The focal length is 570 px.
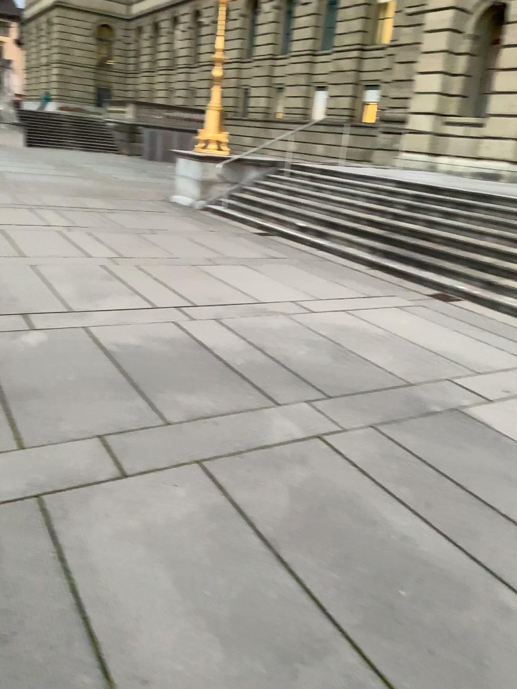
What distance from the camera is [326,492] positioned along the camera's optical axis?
265 centimetres

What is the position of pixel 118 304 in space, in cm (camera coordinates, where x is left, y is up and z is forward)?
(121, 29, 497)

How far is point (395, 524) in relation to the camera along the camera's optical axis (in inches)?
97.2

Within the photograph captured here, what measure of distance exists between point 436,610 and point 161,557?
100 cm

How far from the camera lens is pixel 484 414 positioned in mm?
3740

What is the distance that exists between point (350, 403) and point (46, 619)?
2269mm

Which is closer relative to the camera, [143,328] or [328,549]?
[328,549]

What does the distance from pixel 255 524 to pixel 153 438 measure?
32.3 inches

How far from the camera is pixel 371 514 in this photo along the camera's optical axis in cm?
253

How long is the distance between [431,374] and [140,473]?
249 cm

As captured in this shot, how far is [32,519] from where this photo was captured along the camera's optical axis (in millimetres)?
2240

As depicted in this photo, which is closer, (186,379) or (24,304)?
(186,379)

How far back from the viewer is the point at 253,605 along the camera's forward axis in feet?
6.41

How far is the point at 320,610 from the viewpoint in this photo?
1962 millimetres

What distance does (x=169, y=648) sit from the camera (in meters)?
1.75

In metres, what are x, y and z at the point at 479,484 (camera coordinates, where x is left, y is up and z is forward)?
(-1.12, -0.74, 2.88)

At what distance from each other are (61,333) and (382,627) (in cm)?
310

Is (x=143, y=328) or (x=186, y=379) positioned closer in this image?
(x=186, y=379)

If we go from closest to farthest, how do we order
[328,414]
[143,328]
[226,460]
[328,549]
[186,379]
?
1. [328,549]
2. [226,460]
3. [328,414]
4. [186,379]
5. [143,328]

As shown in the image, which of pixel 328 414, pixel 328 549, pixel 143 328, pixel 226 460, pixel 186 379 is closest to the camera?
pixel 328 549

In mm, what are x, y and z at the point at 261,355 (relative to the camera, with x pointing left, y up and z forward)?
(-28, -137, 4262)

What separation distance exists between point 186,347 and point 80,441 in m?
1.52

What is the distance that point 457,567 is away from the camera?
2.25 metres
